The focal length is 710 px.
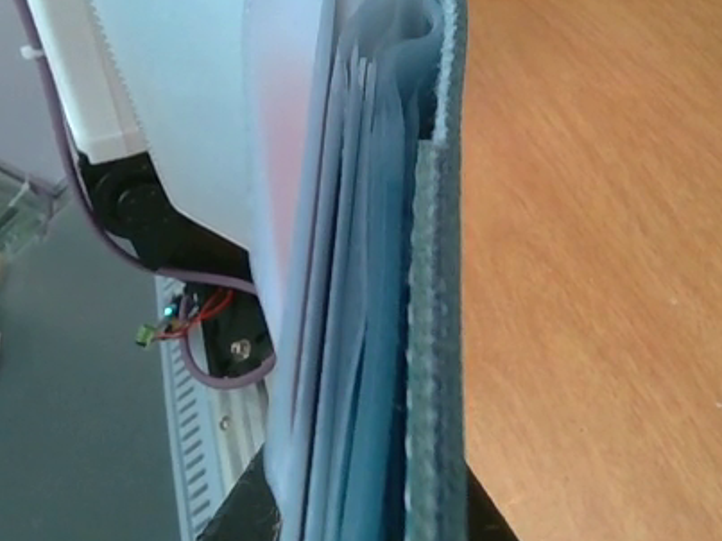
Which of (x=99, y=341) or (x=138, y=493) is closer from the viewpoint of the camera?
(x=138, y=493)

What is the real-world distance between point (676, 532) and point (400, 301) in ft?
0.939

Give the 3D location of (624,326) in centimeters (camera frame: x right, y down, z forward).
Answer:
(12.8, 2.7, 34.7)

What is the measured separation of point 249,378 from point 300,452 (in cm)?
42.9

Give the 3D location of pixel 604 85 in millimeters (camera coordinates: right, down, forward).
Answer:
(144, -109, 408)

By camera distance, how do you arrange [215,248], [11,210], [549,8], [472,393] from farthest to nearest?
[11,210]
[215,248]
[549,8]
[472,393]

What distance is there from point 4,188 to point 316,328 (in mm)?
847

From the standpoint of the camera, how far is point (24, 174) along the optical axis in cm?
80.3

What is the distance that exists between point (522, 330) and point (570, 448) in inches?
2.64

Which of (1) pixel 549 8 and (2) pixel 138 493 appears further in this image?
(2) pixel 138 493

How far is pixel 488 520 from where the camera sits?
2.69 inches

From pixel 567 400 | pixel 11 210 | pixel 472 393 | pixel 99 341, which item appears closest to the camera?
pixel 567 400

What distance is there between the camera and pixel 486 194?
432 mm

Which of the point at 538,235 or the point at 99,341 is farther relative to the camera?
the point at 99,341

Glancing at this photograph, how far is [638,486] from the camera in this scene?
31.7cm

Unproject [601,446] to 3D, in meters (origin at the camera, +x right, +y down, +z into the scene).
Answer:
(0.111, 0.081, 0.333)

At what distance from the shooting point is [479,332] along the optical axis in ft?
1.307

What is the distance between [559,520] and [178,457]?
0.282 m

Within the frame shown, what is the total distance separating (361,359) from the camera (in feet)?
0.213

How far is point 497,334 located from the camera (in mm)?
391

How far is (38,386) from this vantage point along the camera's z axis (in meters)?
0.668

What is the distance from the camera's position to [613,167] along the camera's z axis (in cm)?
38.4

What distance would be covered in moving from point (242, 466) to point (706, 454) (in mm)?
280
